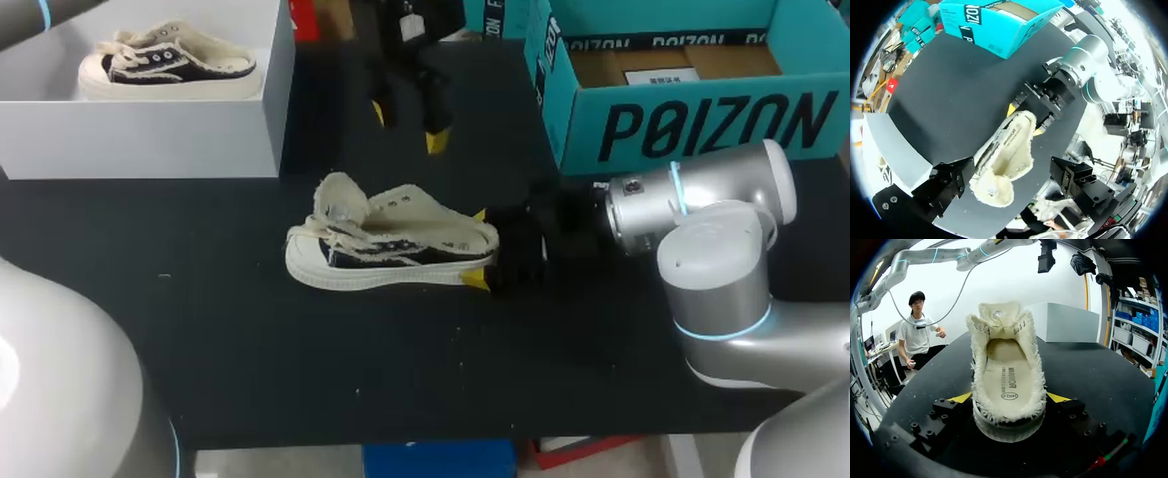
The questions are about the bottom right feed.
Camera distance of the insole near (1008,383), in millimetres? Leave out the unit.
120
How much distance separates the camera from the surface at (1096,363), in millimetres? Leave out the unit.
202
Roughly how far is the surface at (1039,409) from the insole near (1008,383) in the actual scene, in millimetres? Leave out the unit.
54
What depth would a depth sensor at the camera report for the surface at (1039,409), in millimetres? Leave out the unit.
73
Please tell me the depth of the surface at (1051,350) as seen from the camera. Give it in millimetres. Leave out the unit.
285
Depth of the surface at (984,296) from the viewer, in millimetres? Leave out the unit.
1189
